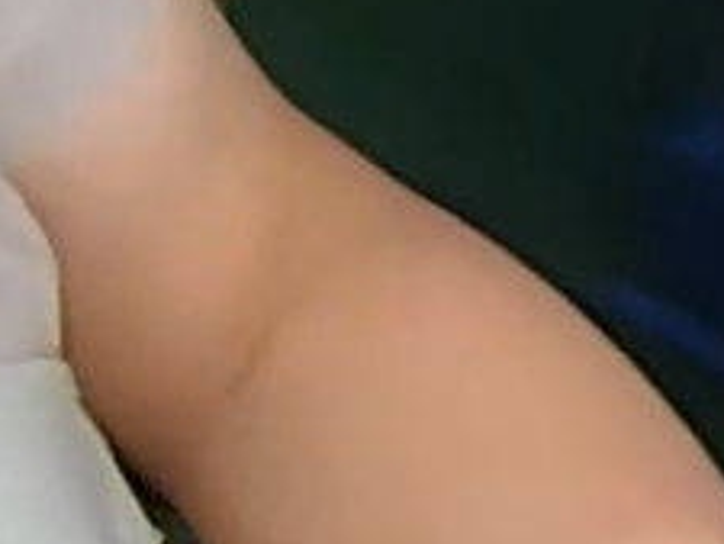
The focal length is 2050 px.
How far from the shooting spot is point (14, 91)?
35.0 centimetres

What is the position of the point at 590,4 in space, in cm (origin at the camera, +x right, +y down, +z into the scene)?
(19.8, -23.2, 176.2)

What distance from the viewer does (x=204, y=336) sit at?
424mm

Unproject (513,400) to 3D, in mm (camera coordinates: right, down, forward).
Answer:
(31, 26, 418)

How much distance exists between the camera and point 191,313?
1.373 feet

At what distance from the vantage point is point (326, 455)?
421mm

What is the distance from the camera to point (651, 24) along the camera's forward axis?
1723 millimetres

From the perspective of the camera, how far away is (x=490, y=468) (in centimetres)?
40.9

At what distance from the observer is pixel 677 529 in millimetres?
393

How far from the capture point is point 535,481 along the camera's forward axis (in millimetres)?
404

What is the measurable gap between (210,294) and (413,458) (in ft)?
0.173

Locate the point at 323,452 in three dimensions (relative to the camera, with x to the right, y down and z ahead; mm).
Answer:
(-8, 37, 421)

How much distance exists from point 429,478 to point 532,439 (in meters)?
0.022

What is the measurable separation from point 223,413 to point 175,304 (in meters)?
0.030

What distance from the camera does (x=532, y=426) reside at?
414 mm
